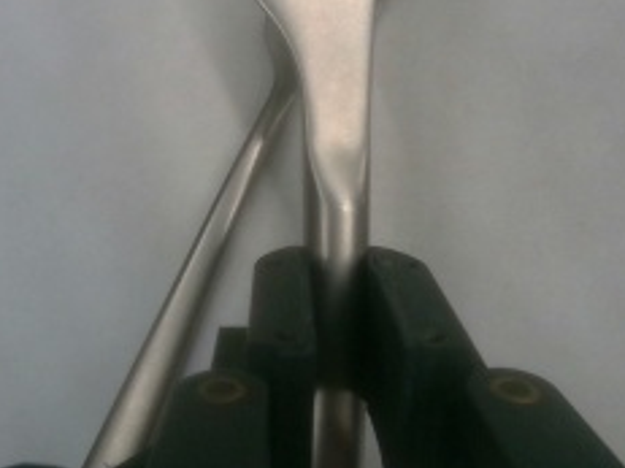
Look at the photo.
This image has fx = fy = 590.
1. Estimate how far from the lens the surface at (474, 71) is. In cm, please. A rough figure will do. Return JSON.
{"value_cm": 13}
2. Give the depth of the fork handle at (334, 188) relative to the camera. In cm, please. A rough figure will do. Return JSON.
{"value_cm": 9}
3. Range to the surface at (585, 261)? In cm, please. A rough figure will do. Return JSON.
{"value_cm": 13}
4. I want to know how far the surface at (44, 58) is from the camera. In cm, please. A rough figure will do. Return JSON.
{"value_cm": 13}
